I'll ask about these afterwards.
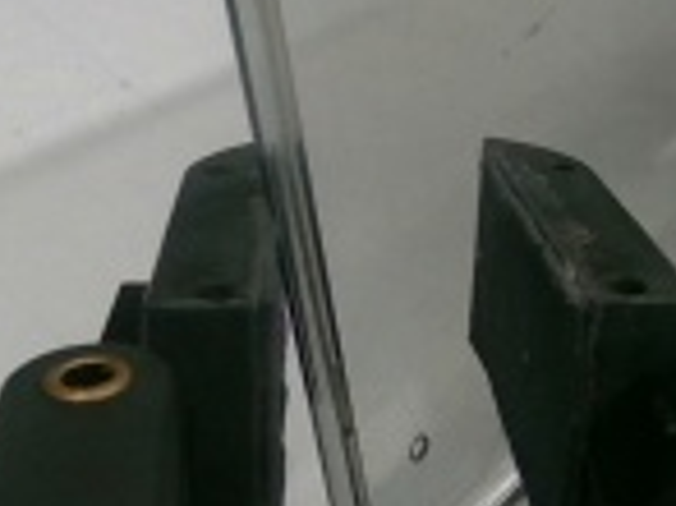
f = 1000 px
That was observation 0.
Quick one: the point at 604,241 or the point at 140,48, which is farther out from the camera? point at 140,48
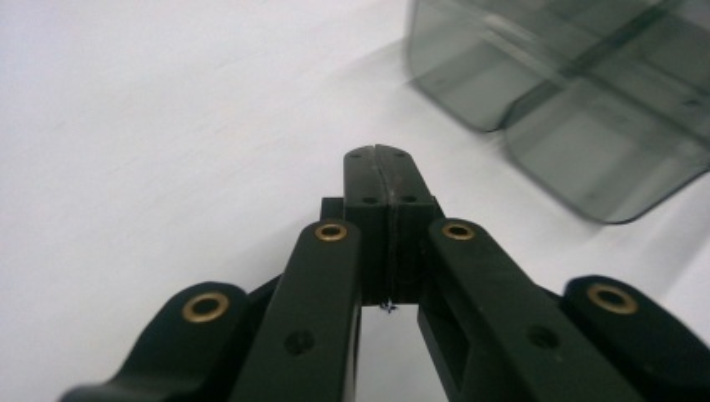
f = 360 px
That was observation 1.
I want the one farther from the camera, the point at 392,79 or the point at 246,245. point at 392,79
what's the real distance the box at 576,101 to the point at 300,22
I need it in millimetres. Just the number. 154
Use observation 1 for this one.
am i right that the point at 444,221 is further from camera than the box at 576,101 Nope.
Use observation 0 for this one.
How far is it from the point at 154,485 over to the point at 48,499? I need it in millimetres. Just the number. 6
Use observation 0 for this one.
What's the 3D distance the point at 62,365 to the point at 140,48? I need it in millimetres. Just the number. 184
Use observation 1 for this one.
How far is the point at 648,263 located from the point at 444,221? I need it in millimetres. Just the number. 113
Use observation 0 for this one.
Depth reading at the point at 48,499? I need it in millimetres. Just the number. 60
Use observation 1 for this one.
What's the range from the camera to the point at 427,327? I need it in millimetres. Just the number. 81
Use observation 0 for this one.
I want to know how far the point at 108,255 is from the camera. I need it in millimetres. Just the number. 198
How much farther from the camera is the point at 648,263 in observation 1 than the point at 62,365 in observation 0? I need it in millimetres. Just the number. 67
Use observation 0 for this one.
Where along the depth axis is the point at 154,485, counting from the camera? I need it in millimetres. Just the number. 61
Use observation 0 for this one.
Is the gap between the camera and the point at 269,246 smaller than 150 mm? Yep.
